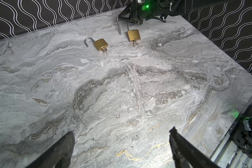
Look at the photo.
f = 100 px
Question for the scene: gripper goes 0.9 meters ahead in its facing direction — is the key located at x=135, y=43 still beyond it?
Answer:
No
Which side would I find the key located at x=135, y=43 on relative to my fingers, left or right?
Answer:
Right
